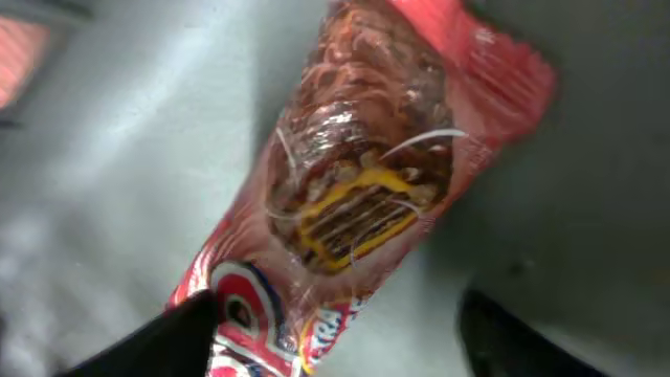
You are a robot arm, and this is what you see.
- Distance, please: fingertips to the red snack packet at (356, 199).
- 4.1 centimetres
